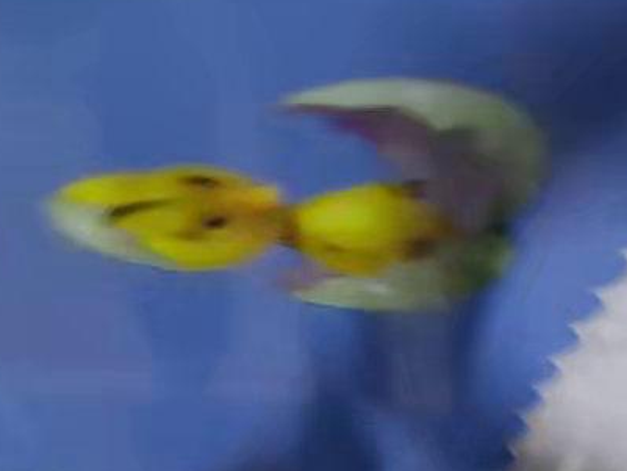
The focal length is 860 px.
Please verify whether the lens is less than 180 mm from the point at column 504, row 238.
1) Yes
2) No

1

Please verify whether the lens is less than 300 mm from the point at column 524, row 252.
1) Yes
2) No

1

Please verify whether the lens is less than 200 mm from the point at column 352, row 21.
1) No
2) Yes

2

